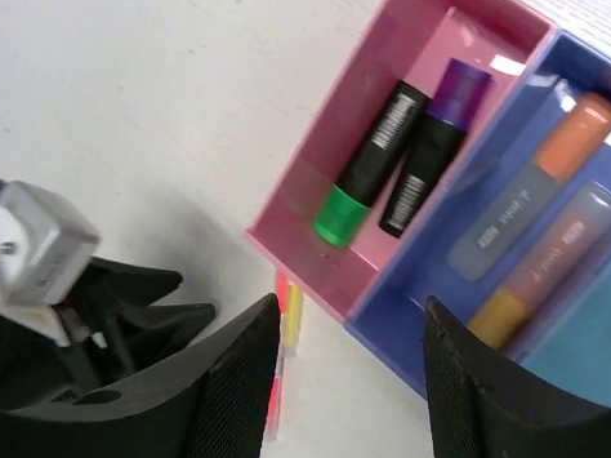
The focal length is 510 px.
Tell me the sideways offset of the dark purple marker located at (441, 130) relative to the end effector. In mm, please. Count right as positive. 44
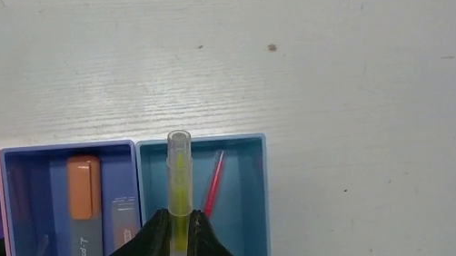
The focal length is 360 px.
Tell me the sideways offset of the blue bin located at (233, 226) relative to the end effector. In mm, please. Count right as positive. 19
